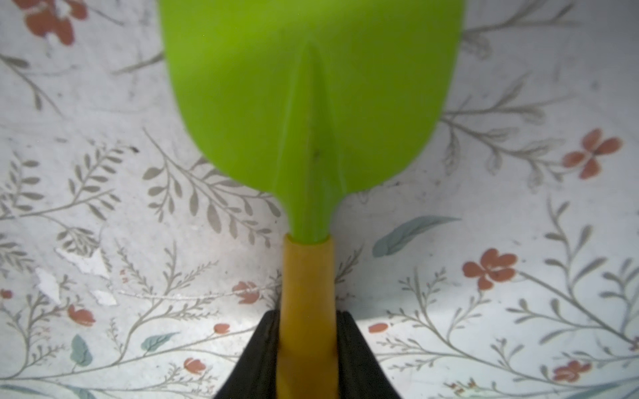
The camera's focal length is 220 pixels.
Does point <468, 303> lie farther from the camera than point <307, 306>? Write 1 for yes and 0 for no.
1
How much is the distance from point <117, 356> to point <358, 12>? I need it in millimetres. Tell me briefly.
About 177 millimetres.
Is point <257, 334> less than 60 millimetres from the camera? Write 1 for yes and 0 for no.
0
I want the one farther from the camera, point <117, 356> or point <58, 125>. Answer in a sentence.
That would be point <117, 356>.
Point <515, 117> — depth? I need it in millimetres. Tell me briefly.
Close to 71 millimetres.
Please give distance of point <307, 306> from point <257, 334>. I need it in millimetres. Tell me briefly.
approx 19 millimetres
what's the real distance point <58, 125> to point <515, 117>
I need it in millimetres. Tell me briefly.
Just about 150 millimetres.
